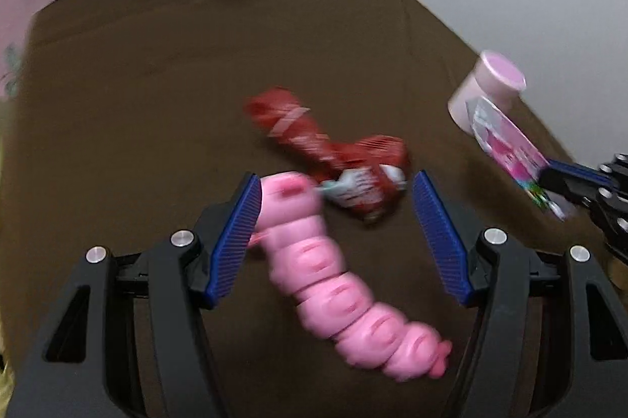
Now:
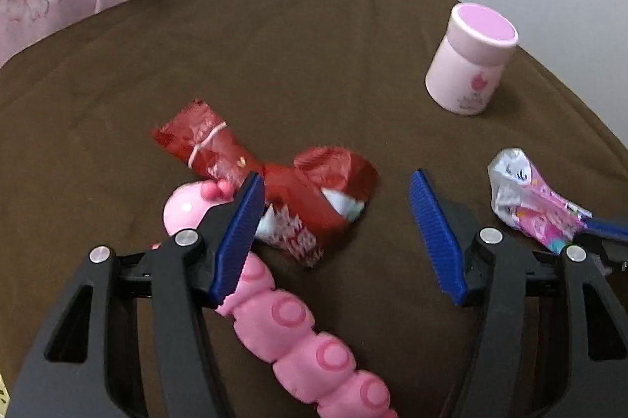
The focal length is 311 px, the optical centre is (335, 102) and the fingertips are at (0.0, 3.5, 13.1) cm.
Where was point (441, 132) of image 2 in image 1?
[458, 145]
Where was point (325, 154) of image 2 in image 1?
[382, 140]
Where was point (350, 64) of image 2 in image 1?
[394, 82]
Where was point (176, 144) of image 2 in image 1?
[268, 113]
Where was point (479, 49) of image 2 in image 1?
[498, 87]
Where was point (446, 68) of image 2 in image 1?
[468, 98]
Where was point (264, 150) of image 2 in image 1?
[331, 131]
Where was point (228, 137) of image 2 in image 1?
[309, 117]
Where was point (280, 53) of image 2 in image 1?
[339, 61]
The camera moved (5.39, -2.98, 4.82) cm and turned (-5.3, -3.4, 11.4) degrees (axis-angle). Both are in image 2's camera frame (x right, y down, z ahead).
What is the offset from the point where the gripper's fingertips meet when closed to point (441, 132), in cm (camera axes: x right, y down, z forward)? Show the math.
In image 1: (458, 145)
Lens distortion: small
Corrected for the turn = (458, 145) rotated by (5.3, 3.4, -11.4) degrees = (483, 89)
Parallax in y = 89 - 132 = -43 px
Pixels from centre = 89 - 102 = -13 px
Depth = (focal length * move down - pixels from centre * move ahead) / parallax = (311 * (-2.98) - (-13) * 4.82) / (-43) = (-926.78 - (-62.66)) / (-43) = -864.12 / (-43) = 20.1 cm
Right of the camera: about 7.2 cm
Down from the camera: about 2.0 cm
From the fingertips = (right, down, depth) - fingertips = (7.2, 2.0, 20.1) - (0.0, 3.5, 13.1) = (7.2, -1.5, 7.0) cm
Between the fingers? no
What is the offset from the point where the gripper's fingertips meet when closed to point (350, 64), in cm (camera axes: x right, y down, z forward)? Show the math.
In image 1: (394, 82)
Lens distortion: small
Corrected for the turn = (394, 82) rotated by (5.3, 3.4, -11.4) degrees = (406, 39)
Parallax in x = 406 - 350 = 56 px
Pixels from centre = 406 - 335 = 71 px
Depth = (focal length * move right - pixels from centre * move ahead) / parallax = (311 * 5.39 - 71 * 4.82) / 56 = (1676.29 - 342.22) / 56 = 1334.07 / 56 = 23.8 cm
Right of the camera = (x - centre x) * depth / focal length = (350 - 335) * 23.8 / 311 = 1.1 cm
Down from the camera = (y - centre y) * depth / focal length = (64 - 102) * 23.8 / 311 = -2.9 cm
From the fingertips = (right, down, depth) - fingertips = (1.1, -2.9, 23.8) - (0.0, 3.5, 13.1) = (1.1, -6.4, 10.7) cm
Between the fingers? no
